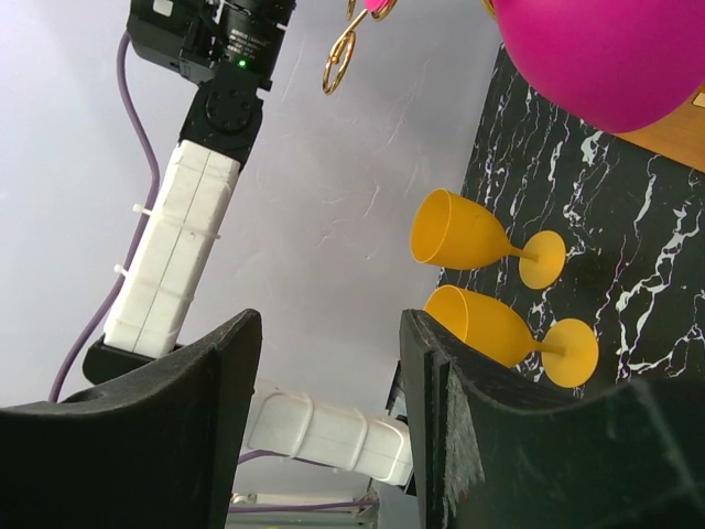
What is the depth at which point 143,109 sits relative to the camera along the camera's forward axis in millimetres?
614

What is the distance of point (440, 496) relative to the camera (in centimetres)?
9.0

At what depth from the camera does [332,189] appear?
71.3 cm

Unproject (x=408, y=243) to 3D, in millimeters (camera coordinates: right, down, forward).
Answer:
(97, -45, 768)

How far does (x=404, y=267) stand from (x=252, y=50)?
0.48 metres

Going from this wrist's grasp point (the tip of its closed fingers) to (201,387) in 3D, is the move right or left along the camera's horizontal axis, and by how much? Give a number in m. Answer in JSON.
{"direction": "left", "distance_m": 0.023}

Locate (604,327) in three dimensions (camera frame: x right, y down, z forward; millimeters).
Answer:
(255, 60, 437)

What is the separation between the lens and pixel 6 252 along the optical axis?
0.59 m

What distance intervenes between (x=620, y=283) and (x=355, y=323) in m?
0.43

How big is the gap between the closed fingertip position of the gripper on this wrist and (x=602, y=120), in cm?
20.0

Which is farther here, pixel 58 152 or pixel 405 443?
pixel 58 152

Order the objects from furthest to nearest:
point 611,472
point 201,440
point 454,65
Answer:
point 454,65 > point 201,440 > point 611,472

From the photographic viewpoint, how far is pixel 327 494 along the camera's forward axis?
803 millimetres

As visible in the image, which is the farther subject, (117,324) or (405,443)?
(405,443)

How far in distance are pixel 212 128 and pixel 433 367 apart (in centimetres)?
32.6

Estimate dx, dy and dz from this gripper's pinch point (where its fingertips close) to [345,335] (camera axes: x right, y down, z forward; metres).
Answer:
(-0.006, 0.100, 0.609)

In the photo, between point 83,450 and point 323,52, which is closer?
point 83,450

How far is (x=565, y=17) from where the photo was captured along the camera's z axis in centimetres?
20.1

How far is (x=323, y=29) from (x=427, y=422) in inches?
27.80

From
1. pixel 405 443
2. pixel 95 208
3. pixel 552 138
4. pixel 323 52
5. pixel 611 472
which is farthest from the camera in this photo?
pixel 323 52

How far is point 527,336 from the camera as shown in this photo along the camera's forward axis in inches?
16.35

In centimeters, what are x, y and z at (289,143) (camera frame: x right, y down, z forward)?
(-10.1, -19.6, 68.1)

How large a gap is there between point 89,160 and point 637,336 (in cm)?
70.0

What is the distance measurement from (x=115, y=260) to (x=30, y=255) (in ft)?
0.35

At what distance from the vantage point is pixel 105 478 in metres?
0.06

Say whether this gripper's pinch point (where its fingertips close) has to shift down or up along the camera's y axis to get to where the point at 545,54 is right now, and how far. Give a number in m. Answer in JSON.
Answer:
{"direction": "up", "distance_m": 0.124}

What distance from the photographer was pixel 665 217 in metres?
0.40
